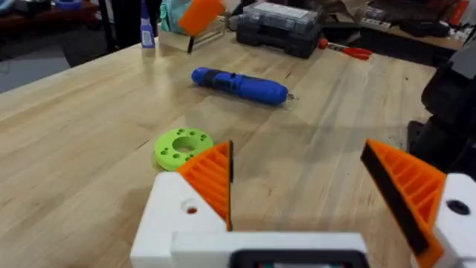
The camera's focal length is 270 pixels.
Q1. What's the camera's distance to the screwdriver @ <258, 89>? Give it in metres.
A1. 0.541

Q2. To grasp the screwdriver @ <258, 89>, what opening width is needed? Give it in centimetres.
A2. 4.4

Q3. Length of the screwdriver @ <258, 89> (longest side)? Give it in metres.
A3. 0.231

